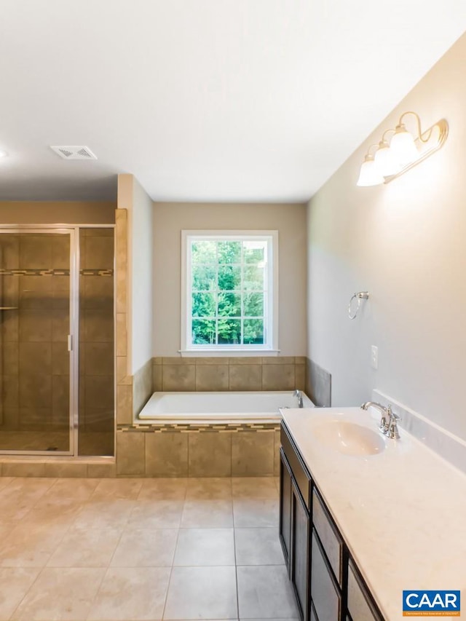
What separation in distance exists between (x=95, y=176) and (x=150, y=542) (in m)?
2.70

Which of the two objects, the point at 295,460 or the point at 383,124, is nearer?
the point at 295,460

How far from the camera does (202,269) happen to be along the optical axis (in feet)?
12.6

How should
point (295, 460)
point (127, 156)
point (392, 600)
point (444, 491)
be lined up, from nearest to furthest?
point (392, 600) < point (444, 491) < point (295, 460) < point (127, 156)

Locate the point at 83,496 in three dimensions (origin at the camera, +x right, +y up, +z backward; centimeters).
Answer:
(-110, -136, -263)

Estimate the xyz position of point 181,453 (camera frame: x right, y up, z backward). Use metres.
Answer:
(-0.42, -1.16, -2.90)

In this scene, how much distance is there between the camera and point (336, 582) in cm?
106

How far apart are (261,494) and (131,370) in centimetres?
138

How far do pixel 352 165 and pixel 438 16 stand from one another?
1.19 m

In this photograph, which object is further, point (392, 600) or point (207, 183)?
point (207, 183)

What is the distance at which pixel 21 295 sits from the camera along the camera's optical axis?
343 centimetres

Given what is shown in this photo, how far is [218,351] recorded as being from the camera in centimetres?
374

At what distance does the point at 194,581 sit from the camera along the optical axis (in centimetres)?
182

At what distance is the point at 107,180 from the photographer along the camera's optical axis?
307 centimetres

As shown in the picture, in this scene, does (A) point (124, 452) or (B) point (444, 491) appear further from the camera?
(A) point (124, 452)

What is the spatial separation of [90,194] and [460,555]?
363 cm

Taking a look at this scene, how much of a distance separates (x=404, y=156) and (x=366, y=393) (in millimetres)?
1359

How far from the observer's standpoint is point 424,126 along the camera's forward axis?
5.26 feet

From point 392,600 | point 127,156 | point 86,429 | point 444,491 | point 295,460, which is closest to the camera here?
point 392,600

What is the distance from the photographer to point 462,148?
136cm

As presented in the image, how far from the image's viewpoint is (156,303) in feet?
12.2

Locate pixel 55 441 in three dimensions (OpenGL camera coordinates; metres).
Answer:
(-1.55, -1.15, -3.14)

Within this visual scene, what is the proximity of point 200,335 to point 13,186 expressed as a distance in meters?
2.22
